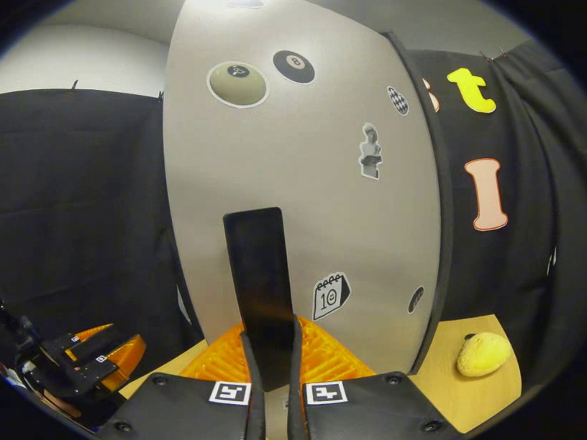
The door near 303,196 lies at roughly 6.2 inches from the camera.
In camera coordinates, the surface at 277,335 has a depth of 4.6 inches.
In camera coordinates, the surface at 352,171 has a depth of 7.1 inches.
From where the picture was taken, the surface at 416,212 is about 9.3 inches away.
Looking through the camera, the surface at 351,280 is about 7.3 inches away.
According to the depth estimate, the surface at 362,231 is 7.5 inches from the camera.
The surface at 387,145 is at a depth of 8.1 inches.
